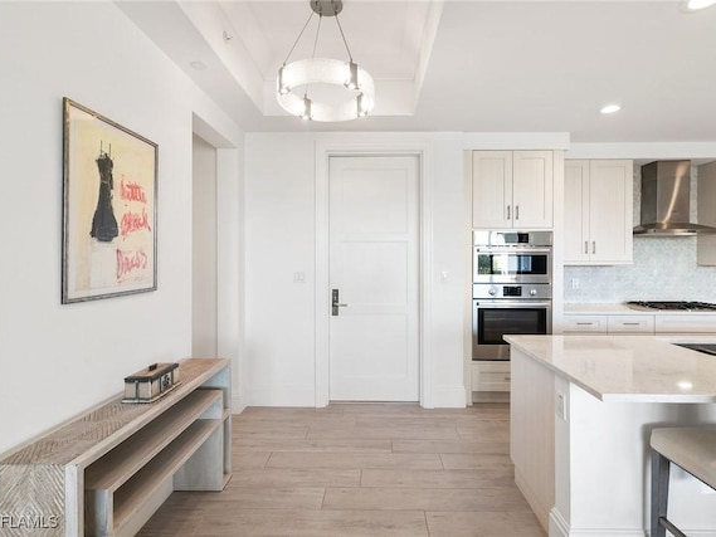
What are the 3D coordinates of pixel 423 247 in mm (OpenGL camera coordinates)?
(590, 192, -3642)

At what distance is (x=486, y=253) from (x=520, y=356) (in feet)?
5.21

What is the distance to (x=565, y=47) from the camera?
217 centimetres

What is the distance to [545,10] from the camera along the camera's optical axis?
6.08 ft

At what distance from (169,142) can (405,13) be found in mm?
1555

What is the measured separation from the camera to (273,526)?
2032 millimetres

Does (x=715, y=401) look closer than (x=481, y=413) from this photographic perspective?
Yes

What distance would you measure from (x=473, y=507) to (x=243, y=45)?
3.11 m

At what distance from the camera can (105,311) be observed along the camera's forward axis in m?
1.79

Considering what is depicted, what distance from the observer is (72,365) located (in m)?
1.60

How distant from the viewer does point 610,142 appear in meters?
3.92

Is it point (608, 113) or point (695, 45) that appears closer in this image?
point (695, 45)

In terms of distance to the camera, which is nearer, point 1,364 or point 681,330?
point 1,364

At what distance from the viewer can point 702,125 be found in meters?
3.40

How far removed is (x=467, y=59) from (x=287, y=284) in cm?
232

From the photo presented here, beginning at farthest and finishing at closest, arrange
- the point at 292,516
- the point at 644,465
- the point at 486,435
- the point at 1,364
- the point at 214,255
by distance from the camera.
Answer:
the point at 214,255 → the point at 486,435 → the point at 292,516 → the point at 644,465 → the point at 1,364

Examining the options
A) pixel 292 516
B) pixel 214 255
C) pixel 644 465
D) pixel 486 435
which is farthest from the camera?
pixel 214 255

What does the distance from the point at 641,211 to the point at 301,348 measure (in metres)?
3.79

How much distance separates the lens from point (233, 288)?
354 cm

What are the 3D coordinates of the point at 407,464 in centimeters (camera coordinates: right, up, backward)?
(32, -126, -260)

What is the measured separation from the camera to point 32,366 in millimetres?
1415

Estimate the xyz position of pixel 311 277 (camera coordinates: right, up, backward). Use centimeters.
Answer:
(-42, -8, -371)

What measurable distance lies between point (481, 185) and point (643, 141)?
173 cm
